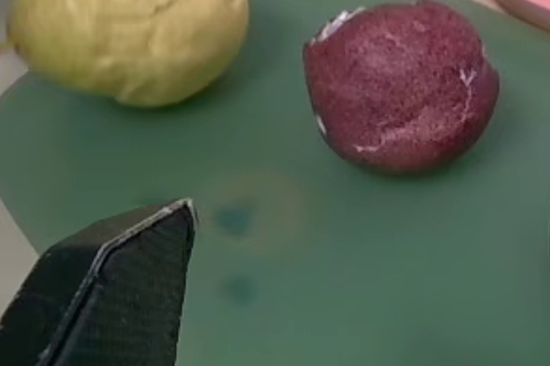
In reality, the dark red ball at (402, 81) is 0.06 m wide.
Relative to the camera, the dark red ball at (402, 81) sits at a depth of 0.23 m.
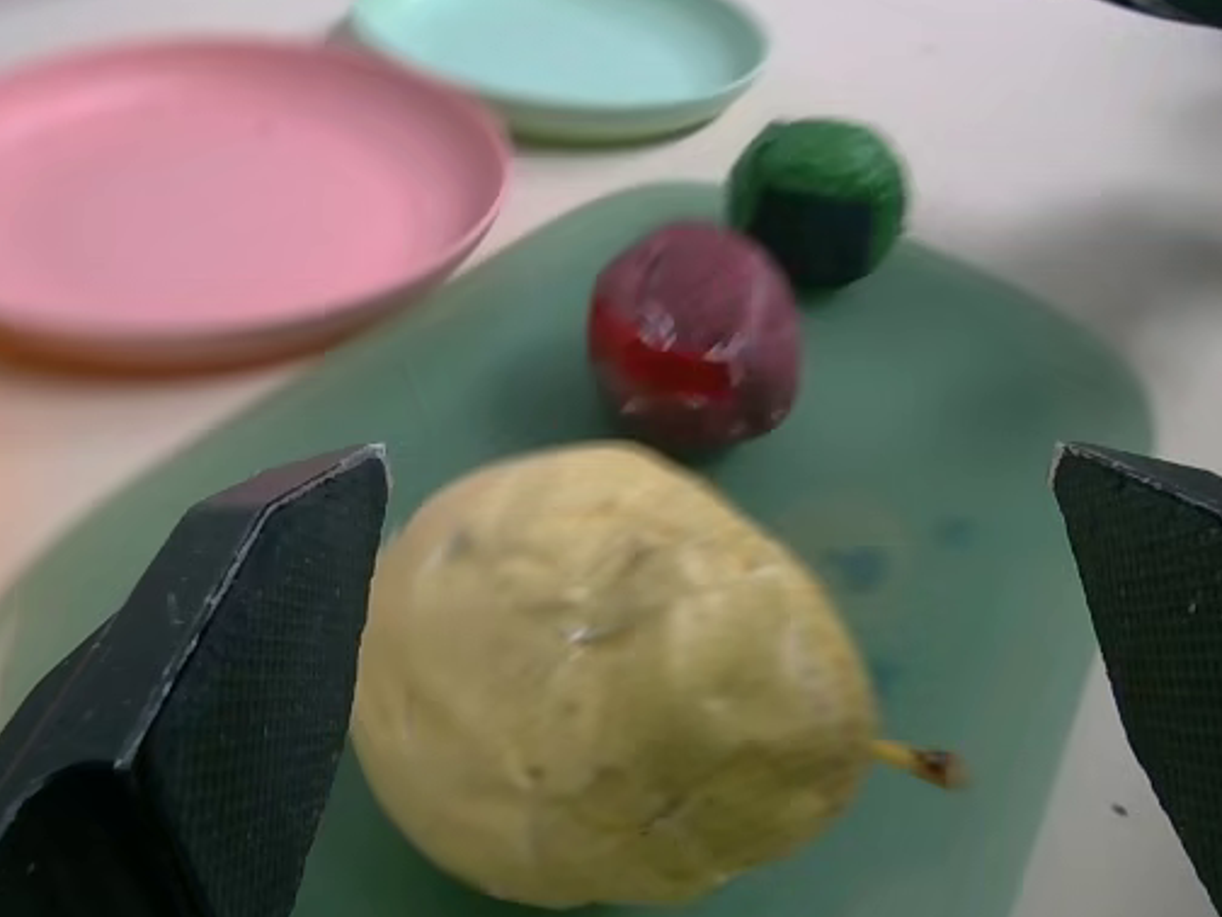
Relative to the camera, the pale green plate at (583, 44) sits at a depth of 0.47 m.
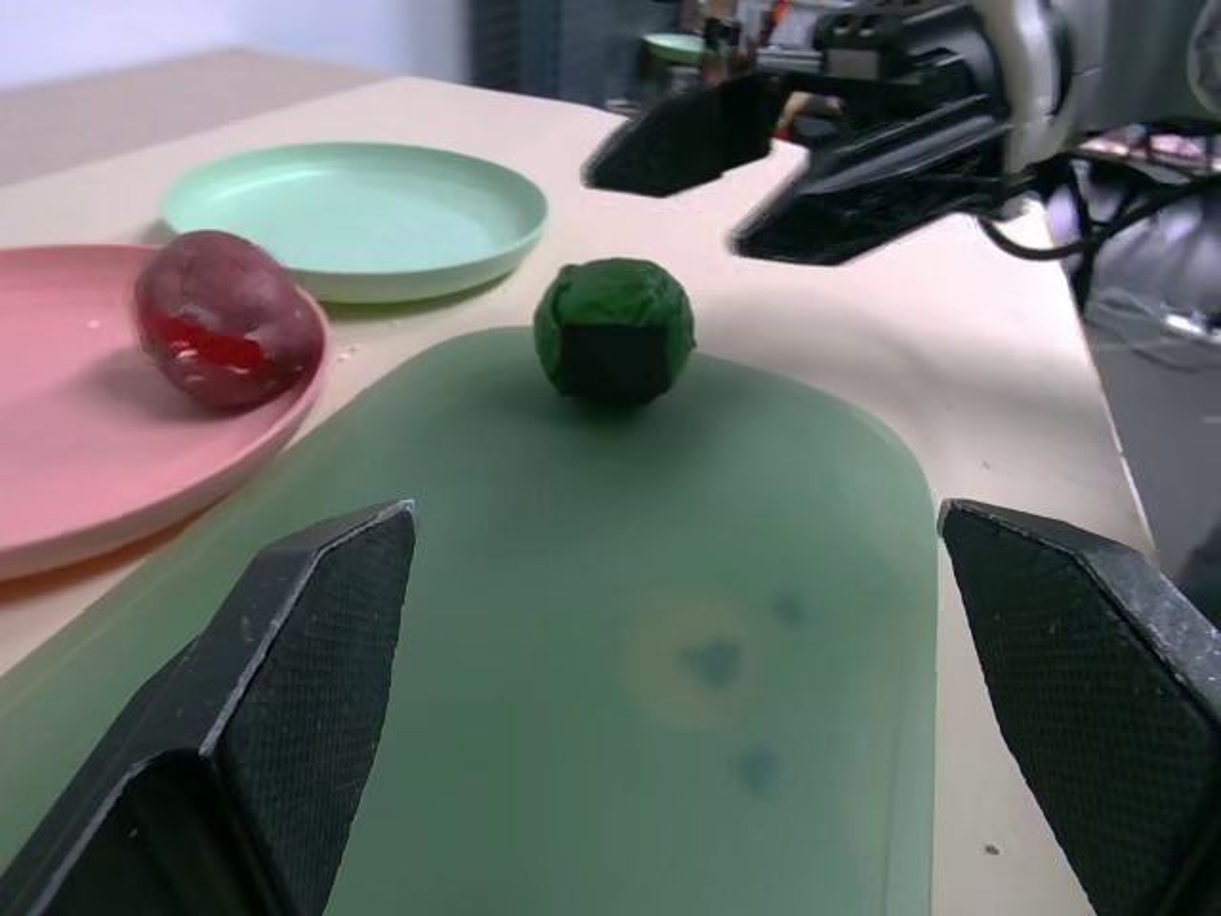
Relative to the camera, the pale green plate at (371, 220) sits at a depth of 0.42 m.
